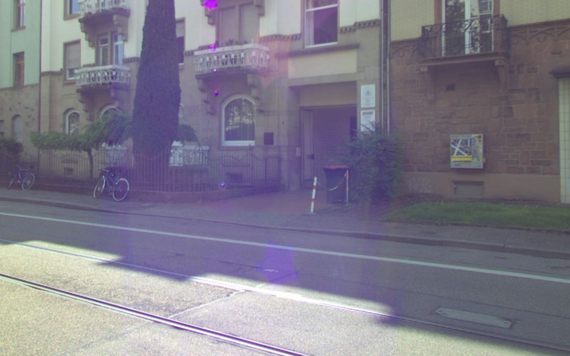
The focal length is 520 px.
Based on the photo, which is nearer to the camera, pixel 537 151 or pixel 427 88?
pixel 537 151

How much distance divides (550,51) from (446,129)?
346cm

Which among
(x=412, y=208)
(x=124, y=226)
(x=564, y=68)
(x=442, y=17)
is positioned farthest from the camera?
(x=442, y=17)

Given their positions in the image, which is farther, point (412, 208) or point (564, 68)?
point (564, 68)

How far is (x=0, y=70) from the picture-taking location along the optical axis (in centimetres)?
3003

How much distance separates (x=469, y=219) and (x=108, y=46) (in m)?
19.5

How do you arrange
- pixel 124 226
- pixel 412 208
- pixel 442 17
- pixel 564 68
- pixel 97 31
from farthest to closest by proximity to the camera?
pixel 97 31, pixel 442 17, pixel 564 68, pixel 412 208, pixel 124 226

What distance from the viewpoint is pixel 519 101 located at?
16.2m

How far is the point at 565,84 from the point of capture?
1561 centimetres

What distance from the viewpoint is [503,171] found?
16481 millimetres

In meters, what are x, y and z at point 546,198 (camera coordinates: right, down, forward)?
(7.23, 0.50, 15.93)

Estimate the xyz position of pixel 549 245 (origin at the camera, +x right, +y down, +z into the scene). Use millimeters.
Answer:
(4431, 1079, 9713)

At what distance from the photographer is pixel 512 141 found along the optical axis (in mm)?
16366

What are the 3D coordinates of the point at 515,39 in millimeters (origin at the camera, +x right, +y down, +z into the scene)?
(6670, -3988, 16150)

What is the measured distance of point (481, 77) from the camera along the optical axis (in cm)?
1666

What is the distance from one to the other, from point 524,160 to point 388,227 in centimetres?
675

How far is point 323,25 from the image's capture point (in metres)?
22.8

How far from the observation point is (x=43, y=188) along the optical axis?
1824 cm

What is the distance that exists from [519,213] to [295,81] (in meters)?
9.42

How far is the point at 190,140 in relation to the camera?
19.1 metres

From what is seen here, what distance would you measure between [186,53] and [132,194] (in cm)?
871

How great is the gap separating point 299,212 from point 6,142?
19.5m
